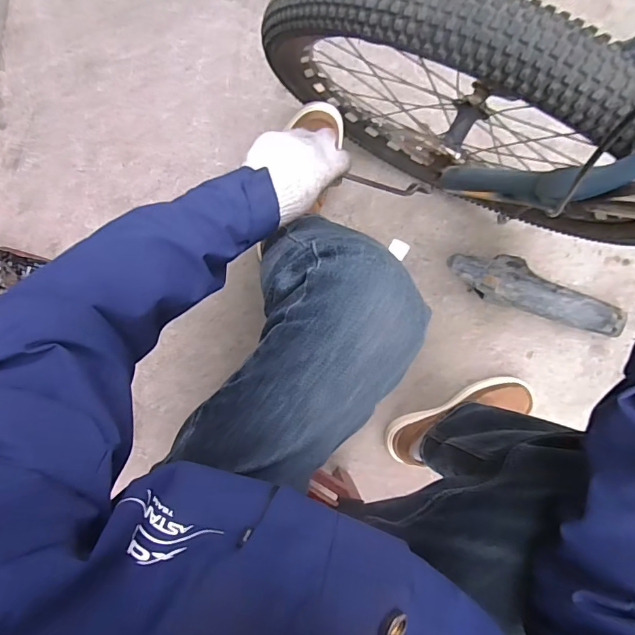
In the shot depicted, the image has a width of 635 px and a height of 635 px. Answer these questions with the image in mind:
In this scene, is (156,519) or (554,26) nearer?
(156,519)

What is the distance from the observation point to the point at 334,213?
884 millimetres

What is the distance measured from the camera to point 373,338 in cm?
36.7

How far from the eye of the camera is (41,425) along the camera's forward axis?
244mm

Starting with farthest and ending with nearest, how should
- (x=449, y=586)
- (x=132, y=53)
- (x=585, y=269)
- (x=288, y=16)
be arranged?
(x=585, y=269) → (x=132, y=53) → (x=288, y=16) → (x=449, y=586)

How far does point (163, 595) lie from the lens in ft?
0.65

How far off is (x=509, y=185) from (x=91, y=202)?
726mm

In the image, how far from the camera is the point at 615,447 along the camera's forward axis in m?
0.33

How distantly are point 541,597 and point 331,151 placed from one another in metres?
0.46

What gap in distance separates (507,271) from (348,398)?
0.63 meters

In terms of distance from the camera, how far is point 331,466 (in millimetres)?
878

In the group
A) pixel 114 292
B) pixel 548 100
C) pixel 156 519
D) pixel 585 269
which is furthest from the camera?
pixel 585 269

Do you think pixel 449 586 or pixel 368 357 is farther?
pixel 368 357

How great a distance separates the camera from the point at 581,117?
388 millimetres

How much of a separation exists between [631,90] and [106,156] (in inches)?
31.21

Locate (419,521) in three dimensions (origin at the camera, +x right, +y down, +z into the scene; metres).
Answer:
(0.106, 0.221, 0.486)

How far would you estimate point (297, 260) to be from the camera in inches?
16.56

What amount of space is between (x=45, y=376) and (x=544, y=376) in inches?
35.54

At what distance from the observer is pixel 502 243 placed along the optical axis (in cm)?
93.8

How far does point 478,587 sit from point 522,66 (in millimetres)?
433

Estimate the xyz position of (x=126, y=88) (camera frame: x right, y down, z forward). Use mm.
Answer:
(-365, -426, 844)

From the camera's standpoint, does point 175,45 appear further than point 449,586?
Yes

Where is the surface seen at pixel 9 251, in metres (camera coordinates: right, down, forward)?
(-0.604, -0.129, 0.815)
